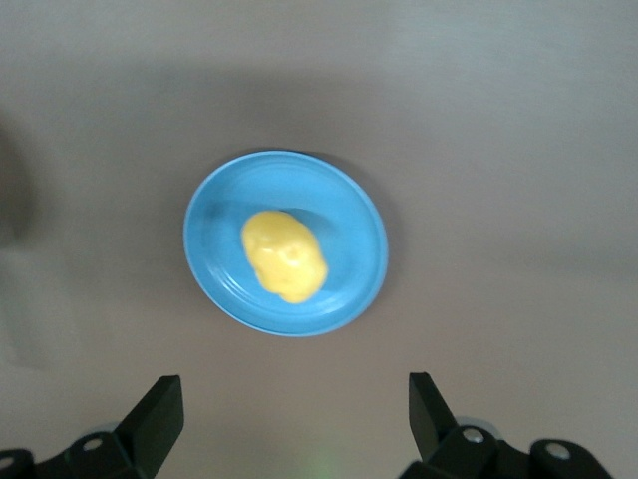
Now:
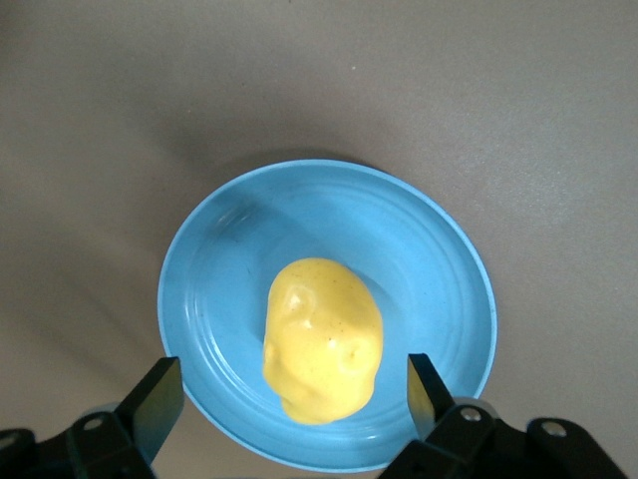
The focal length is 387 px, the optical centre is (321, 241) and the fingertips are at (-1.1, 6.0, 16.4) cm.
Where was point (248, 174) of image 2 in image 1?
[199, 190]
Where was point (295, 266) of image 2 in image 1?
[249, 224]
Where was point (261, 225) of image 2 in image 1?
[225, 211]
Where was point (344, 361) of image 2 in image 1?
[290, 258]
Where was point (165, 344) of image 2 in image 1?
[205, 290]
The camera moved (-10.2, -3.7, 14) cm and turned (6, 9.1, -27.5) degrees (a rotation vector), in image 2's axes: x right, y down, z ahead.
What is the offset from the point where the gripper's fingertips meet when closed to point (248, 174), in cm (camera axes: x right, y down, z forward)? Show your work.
In image 1: (199, 190)
Lens distortion: small
With the camera's turn undone = (199, 190) rotated by (-6, -9.1, 27.5) degrees = (163, 160)
Parallax in x = 163 − 248 = -85 px
Pixels from centre = 163 − 321 = -158 px
Depth = (focal length × move right − pixels from centre × move ahead) / parallax = (387 × (-10.2) − (-158) × 14) / (-85) = (-3947.4 − (-2212)) / (-85) = -1735.4 / (-85) = 20.4 cm
Right of the camera = (x − centre x) × depth / focal length = (248 − 321) × 20.4 / 387 = -3.8 cm
Down from the camera = (y − centre y) × depth / focal length = (174 − 241) × 20.4 / 387 = -3.5 cm
Offset = (right, down, depth) − fingertips = (-3.8, -3.5, 20.4) − (-1.1, 6.0, 16.4) = (-2.7, -9.5, 4.0) cm
Is that point where the fingertips would close? no
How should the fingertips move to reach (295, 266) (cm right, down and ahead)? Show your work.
In image 1: (249, 224)
Lens distortion: small
With the camera's turn undone = (249, 224) rotated by (-6, -9.1, 27.5) degrees = (193, 216)
Parallax in x = 193 − 295 = -102 px
Pixels from centre = 193 − 321 = -128 px
Depth = (focal length × move right − pixels from centre × move ahead) / parallax = (387 × (-10.2) − (-128) × 14) / (-102) = (-3947.4 − (-1792)) / (-102) = -2155.4 / (-102) = 21.1 cm
Right of the camera = (x − centre x) × depth / focal length = (295 − 321) × 21.1 / 387 = -1.4 cm
Down from the camera = (y − centre y) × depth / focal length = (266 − 241) × 21.1 / 387 = 1.4 cm
Offset = (right, down, depth) − fingertips = (-1.4, 1.4, 21.1) − (-1.1, 6.0, 16.4) = (-0.3, -4.6, 4.7) cm
Is that point where the fingertips would close? no
